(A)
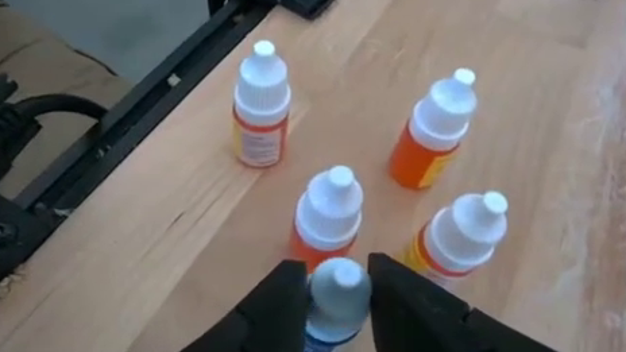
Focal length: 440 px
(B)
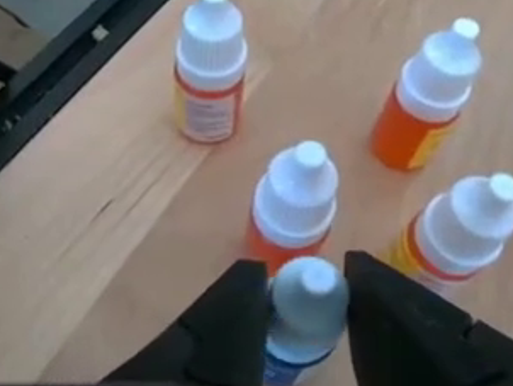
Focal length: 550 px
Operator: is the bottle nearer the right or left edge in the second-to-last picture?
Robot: Right
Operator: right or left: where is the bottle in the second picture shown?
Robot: Right
